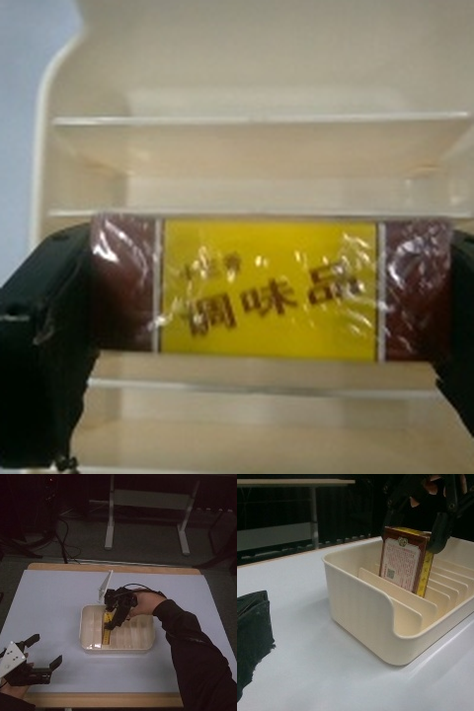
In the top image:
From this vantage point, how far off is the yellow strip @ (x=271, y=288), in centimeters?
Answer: ~7.5 cm
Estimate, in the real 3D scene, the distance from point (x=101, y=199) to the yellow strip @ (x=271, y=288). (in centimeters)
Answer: ~13.7 cm
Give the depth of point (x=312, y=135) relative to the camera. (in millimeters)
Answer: ~161 mm
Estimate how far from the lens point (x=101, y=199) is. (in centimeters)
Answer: ~19.8 cm
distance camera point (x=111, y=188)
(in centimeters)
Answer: ~20.4 cm
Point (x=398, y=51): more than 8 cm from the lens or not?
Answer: yes
